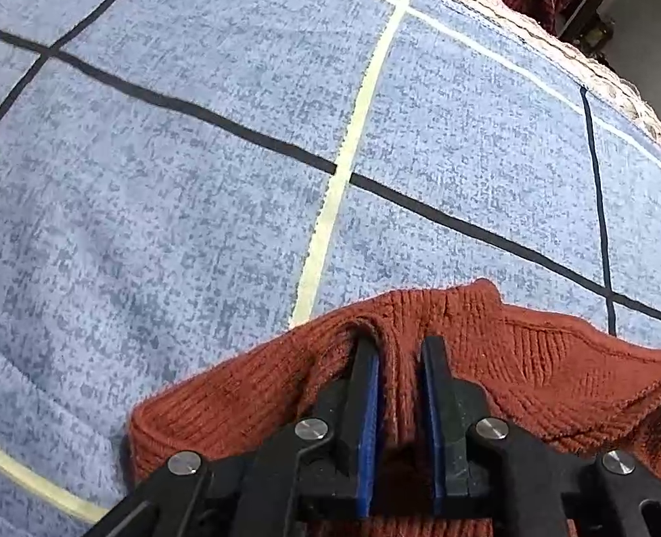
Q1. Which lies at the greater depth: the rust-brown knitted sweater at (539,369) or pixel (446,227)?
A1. pixel (446,227)

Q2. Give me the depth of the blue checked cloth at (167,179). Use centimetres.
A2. 14.8 centimetres

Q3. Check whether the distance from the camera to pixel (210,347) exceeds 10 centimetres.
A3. yep

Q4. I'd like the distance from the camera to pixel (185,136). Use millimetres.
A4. 157 millimetres

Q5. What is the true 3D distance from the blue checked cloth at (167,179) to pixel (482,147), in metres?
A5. 0.163 metres

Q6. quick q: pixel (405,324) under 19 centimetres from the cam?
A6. yep

